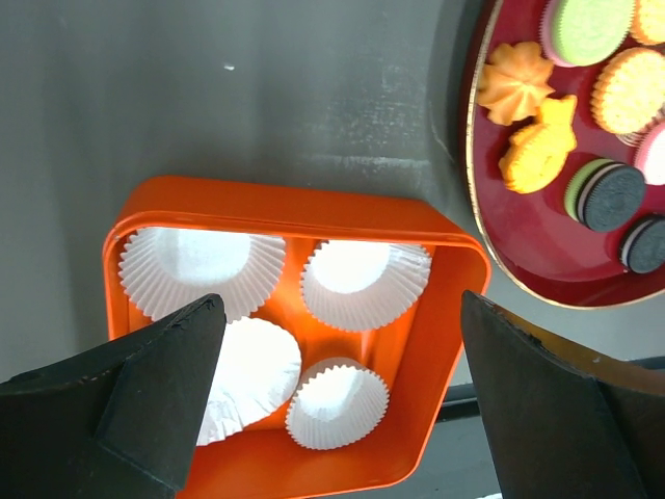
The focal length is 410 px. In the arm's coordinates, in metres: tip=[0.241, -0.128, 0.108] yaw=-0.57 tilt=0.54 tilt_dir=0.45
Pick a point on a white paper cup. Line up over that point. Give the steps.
White paper cup: at (358, 285)
Going straight down, the gripper lands at: (293, 220)
Gap right in the picture ≈ 0.038 m
Gap up in the picture ≈ -0.047 m
Picture right, in the arm's axes = (cos(yaw), sin(yaw)) = (cos(-0.57), sin(-0.57)) = (0.842, -0.540)
Picture up, in the arm's axes = (-sin(yaw), cos(yaw)) = (0.540, 0.842)
Move = gap right × picture right + gap up × picture up = 0.038 × (0.842, -0.540) + (-0.047) × (0.540, 0.842) = (0.007, -0.060) m
New position = tip + move = (0.241, -0.128) + (0.007, -0.060) = (0.248, -0.188) m
Distance to move = √(0.007² + (-0.060)²) = 0.060 m
Already lined up (within 0.02 m)? 0.060 ≥ 0.02, so no
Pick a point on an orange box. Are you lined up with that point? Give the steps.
Orange box: at (260, 463)
Going straight down, the gripper lands at: (293, 220)
Gap right in the picture ≈ -0.036 m
Gap up in the picture ≈ -0.162 m
Picture right, in the arm's axes = (cos(yaw), sin(yaw)) = (cos(-0.57), sin(-0.57)) = (0.842, -0.540)
Picture up, in the arm's axes = (-sin(yaw), cos(yaw)) = (0.540, 0.842)
Move = gap right × picture right + gap up × picture up = -0.036 × (0.842, -0.540) + (-0.162) × (0.540, 0.842) = (-0.118, -0.117) m
New position = tip + move = (0.241, -0.128) + (-0.118, -0.117) = (0.123, -0.245) m
Distance to move = √((-0.118)² + (-0.117)²) = 0.166 m
Lined up (within 0.02 m)? 0.166 ≥ 0.02, so no
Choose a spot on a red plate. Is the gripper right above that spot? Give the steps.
Red plate: at (562, 262)
Going straight down, the gripper lands at: (293, 220)
Gap right in the picture ≈ 0.200 m
Gap up in the picture ≈ -0.056 m
Picture right, in the arm's axes = (cos(yaw), sin(yaw)) = (cos(-0.57), sin(-0.57)) = (0.842, -0.540)
Picture up, in the arm's axes = (-sin(yaw), cos(yaw)) = (0.540, 0.842)
Move = gap right × picture right + gap up × picture up = 0.200 × (0.842, -0.540) + (-0.056) × (0.540, 0.842) = (0.138, -0.155) m
New position = tip + move = (0.241, -0.128) + (0.138, -0.155) = (0.379, -0.283) m
Distance to move = √(0.138² + (-0.155)²) = 0.208 m
Lined up (within 0.02 m)? 0.208 ≥ 0.02, so no
